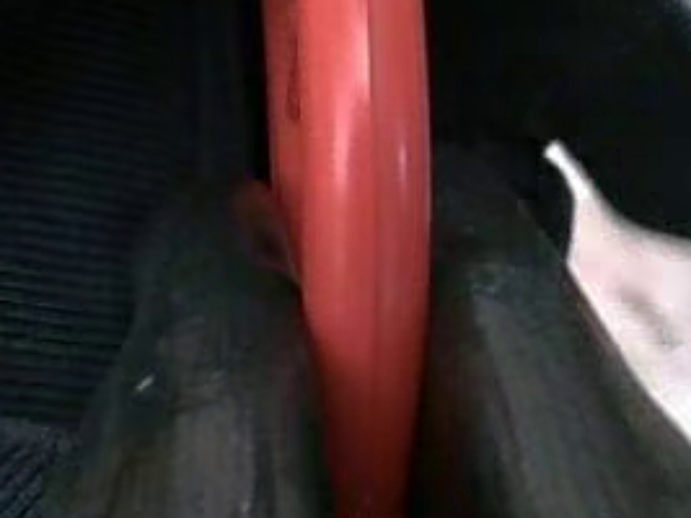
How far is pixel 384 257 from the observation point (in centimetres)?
6.9

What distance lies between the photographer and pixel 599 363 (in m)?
0.07

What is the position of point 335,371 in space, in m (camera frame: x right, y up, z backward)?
(-0.001, -0.007, -0.070)

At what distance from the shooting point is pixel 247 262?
2.91 inches

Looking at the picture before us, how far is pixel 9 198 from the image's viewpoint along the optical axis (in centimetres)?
9.4

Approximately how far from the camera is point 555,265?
2.97 inches

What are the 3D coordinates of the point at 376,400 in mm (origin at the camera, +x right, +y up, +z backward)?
(2, -9, -70)

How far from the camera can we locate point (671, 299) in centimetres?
93.6

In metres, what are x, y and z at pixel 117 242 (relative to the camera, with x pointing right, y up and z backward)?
(-0.022, 0.002, -0.098)

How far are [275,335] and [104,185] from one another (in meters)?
0.04

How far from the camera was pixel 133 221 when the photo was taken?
9.9cm

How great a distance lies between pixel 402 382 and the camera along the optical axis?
0.231 feet

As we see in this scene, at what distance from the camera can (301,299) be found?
0.238ft
